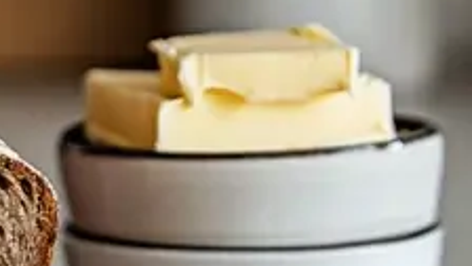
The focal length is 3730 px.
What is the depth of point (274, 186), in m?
1.028
